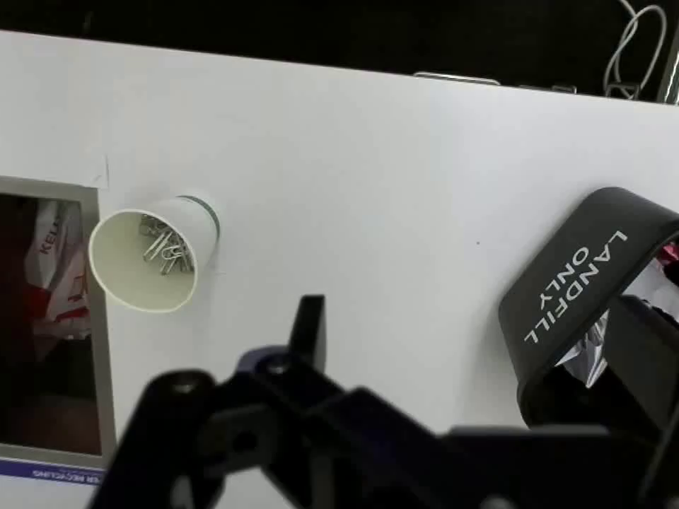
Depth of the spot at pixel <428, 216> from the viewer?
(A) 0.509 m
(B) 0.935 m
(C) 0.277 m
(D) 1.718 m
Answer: (A)
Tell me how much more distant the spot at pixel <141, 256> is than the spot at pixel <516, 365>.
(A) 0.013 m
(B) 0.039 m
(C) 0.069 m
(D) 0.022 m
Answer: (C)
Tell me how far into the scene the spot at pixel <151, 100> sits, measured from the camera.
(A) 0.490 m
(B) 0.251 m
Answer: (A)
